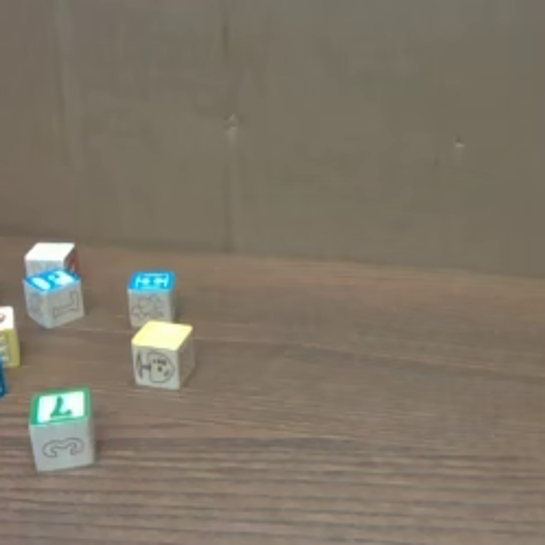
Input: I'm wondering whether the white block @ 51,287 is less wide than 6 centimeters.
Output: yes
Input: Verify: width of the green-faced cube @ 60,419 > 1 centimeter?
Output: yes
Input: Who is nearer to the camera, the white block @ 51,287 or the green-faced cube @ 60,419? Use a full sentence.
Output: In the comparison between the white block @ 51,287 and the green-faced cube @ 60,419, the closer to the camera is the green-faced cube.
